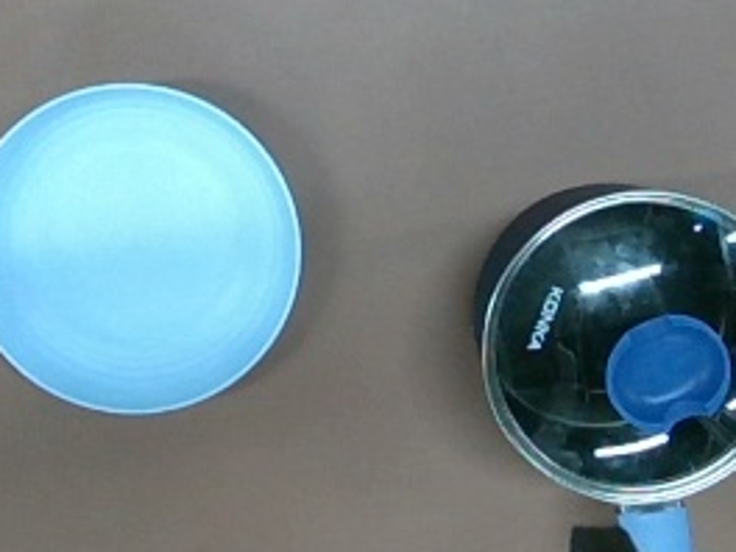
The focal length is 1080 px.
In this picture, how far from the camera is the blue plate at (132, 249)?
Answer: About 65.2 cm.
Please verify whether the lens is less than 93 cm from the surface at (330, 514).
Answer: Yep.
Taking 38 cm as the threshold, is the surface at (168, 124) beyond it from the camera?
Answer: Yep.
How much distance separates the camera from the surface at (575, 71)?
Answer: About 64.2 cm.
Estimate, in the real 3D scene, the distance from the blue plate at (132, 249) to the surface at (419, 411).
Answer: About 20.3 cm.
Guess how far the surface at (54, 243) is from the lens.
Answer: About 64.7 cm.
